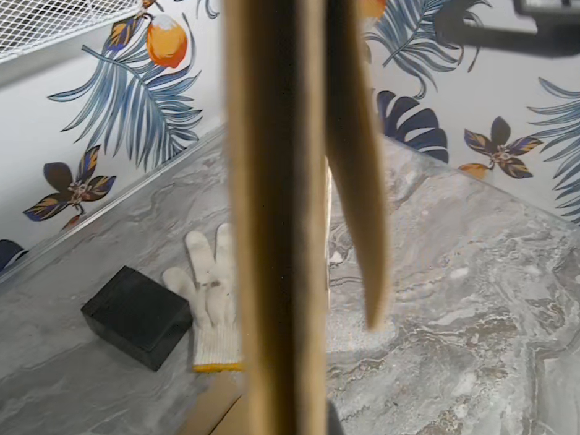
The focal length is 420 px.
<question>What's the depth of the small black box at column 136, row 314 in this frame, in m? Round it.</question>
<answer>0.48 m</answer>
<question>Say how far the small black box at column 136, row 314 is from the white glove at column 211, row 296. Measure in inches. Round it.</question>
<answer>4 in</answer>
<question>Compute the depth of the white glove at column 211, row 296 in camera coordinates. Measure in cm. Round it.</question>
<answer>54 cm</answer>
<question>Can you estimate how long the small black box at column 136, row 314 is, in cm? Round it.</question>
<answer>11 cm</answer>
